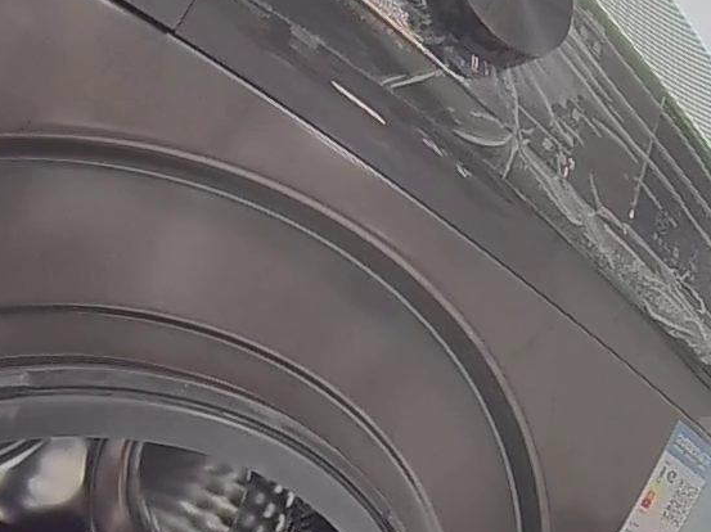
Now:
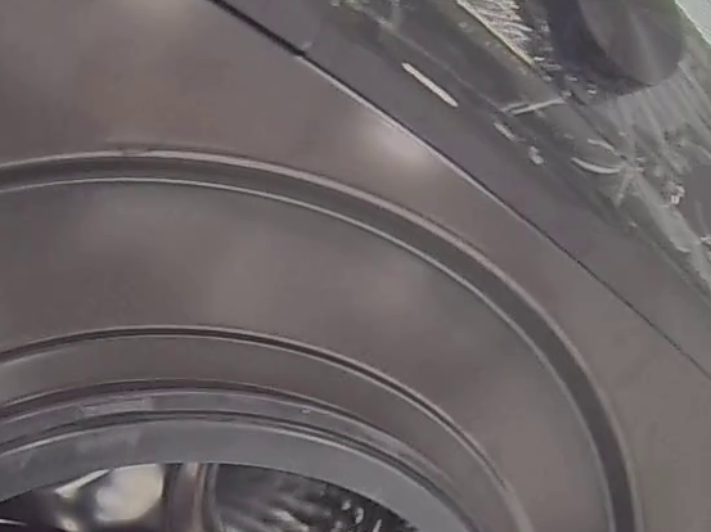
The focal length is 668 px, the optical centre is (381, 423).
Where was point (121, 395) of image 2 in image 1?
[3, 370]
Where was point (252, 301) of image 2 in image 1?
[130, 276]
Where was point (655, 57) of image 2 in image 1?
[541, 29]
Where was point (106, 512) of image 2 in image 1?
[33, 497]
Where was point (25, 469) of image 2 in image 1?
out of view
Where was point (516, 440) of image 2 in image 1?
[408, 413]
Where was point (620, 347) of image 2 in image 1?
[514, 321]
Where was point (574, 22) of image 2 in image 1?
out of view
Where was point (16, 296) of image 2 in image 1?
out of view
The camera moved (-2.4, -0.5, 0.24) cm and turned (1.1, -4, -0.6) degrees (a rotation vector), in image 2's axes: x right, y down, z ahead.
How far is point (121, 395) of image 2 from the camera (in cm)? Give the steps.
In image 1: (3, 370)
Lens distortion: too large to triangulate
Estimated depth ≈ 18.6 cm
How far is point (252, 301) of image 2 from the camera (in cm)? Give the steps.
In image 1: (130, 276)
Lens distortion: too large to triangulate
Estimated depth ≈ 19.9 cm
